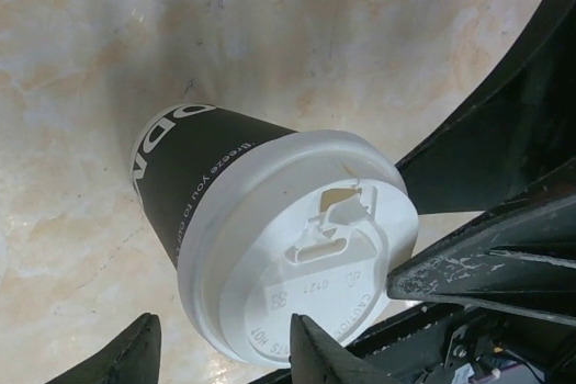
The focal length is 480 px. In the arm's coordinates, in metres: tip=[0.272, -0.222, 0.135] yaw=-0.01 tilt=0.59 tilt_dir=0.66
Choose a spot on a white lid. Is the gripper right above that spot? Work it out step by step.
White lid: at (304, 225)
Spot straight below the gripper: (216, 316)
Error right in the picture ≈ 0.027 m
Error up in the picture ≈ 0.029 m
Picture right, in the arm's axes = (cos(yaw), sin(yaw)) = (cos(-0.01), sin(-0.01)) = (1.000, -0.010)
Picture up, in the arm's axes = (-sin(yaw), cos(yaw)) = (0.010, 1.000)
Move = error right × picture right + error up × picture up = 0.027 × (1.000, -0.010) + 0.029 × (0.010, 1.000) = (0.027, 0.029) m
Goal = tip + move = (0.272, -0.222) + (0.027, 0.029) = (0.299, -0.193) m
Length of the move = √(0.027² + 0.029²) = 0.040 m
Lined up (within 0.02 m)? 0.040 ≥ 0.02, so no
